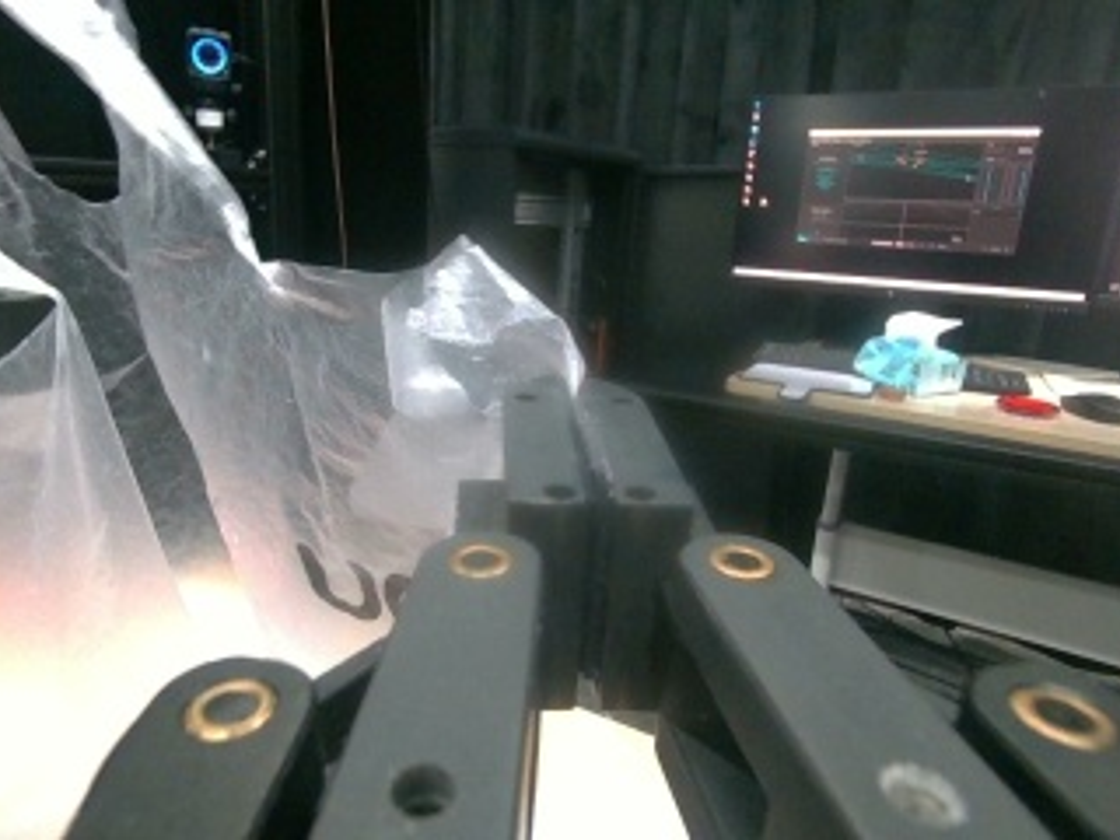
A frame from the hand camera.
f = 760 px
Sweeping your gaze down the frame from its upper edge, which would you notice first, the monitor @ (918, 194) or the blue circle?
the blue circle
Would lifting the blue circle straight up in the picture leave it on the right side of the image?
no
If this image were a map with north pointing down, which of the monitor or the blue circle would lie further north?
the monitor
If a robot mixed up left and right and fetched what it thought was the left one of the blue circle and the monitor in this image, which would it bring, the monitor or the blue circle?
the monitor
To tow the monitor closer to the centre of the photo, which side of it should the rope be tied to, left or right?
left
